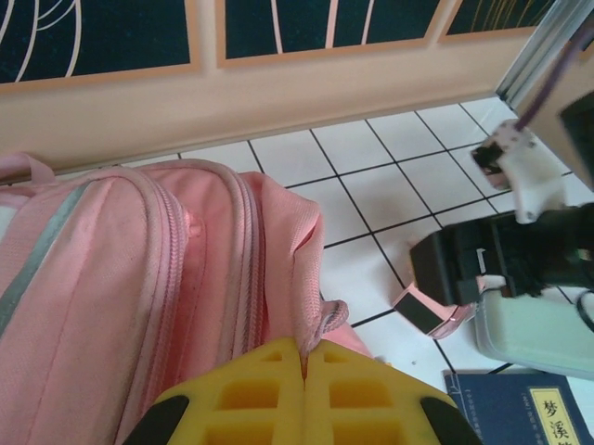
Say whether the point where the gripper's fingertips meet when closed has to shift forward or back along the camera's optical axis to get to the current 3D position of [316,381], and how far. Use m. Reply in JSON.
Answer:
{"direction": "back", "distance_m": 0.024}

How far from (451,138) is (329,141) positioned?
211 millimetres

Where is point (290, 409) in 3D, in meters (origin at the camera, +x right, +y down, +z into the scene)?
(-0.001, 0.031, 0.061)

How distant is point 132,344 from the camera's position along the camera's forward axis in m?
0.127

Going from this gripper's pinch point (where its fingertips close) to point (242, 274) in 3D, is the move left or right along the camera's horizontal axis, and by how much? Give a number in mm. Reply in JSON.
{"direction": "left", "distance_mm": 19}

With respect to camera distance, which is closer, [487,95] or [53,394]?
[53,394]

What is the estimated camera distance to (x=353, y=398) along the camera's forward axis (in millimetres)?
72

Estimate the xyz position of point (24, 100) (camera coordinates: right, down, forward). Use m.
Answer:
(-0.292, -0.134, 0.393)

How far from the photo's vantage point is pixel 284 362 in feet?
0.254

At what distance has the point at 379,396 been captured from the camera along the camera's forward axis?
0.229ft

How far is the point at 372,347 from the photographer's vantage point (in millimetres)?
390

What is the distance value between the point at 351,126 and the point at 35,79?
1.360 ft

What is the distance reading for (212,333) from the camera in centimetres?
12.3

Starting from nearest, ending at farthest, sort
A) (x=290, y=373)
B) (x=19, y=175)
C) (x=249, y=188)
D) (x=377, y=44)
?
(x=290, y=373) → (x=249, y=188) → (x=19, y=175) → (x=377, y=44)

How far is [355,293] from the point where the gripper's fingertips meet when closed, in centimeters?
33.9

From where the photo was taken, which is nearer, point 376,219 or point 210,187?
point 210,187

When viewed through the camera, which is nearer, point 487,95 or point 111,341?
point 111,341

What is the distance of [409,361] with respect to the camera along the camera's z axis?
387 mm

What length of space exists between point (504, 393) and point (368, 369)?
15.33 inches

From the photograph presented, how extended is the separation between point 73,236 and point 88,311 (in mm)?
31

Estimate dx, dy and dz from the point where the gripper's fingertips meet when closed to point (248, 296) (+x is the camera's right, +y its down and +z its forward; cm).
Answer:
(-1.7, -1.1, 2.5)

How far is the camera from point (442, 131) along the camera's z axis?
2.007 feet

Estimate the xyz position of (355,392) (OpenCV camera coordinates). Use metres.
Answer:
(0.012, 0.033, 0.072)

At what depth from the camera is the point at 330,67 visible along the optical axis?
0.525 meters

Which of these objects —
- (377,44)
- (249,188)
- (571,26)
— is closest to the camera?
(249,188)

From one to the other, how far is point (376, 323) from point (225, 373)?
0.358m

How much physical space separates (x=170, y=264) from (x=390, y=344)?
319 millimetres
